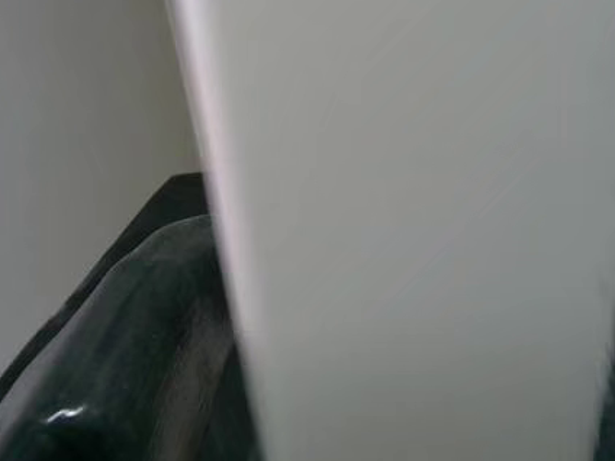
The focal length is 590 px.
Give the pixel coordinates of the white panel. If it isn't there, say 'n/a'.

[419, 205]

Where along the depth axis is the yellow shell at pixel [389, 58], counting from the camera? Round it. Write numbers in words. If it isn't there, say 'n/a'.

n/a

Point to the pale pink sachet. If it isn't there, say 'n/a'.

n/a

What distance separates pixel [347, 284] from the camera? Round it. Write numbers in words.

Six centimetres

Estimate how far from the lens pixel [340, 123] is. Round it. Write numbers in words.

Six centimetres

